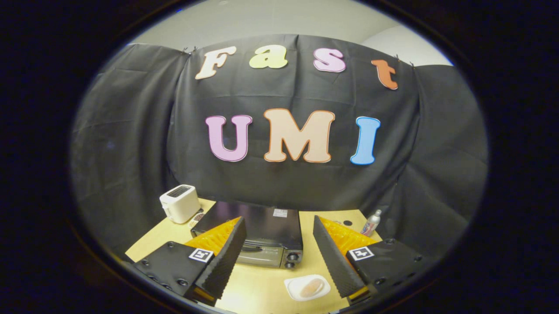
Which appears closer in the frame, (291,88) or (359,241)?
(359,241)

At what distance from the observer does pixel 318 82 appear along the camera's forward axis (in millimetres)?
604

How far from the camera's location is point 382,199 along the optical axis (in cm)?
77.9

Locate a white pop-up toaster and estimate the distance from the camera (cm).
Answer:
(180,203), 52.8 cm

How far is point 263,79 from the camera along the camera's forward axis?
631 mm

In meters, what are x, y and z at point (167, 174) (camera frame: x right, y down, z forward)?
(-0.882, 0.101, 0.827)

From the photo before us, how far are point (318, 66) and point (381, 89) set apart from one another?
38.9 cm

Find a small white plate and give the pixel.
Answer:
(296,292)

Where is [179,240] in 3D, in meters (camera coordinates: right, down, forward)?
(-0.458, 0.397, 0.406)

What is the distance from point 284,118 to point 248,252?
0.653 m

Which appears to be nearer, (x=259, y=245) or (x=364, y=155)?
(x=259, y=245)

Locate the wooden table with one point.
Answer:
[262, 283]

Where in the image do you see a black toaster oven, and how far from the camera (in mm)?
(262,233), 361 mm

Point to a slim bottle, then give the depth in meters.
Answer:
(371, 223), 0.473 meters

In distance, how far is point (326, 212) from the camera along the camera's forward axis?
0.783 metres

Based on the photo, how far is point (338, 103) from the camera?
62.5cm

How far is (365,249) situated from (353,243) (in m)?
0.017

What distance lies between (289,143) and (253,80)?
443 millimetres

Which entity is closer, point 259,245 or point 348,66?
point 259,245

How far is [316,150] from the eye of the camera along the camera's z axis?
698 millimetres

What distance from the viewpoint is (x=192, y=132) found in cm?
74.4

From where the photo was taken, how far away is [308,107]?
0.644 m
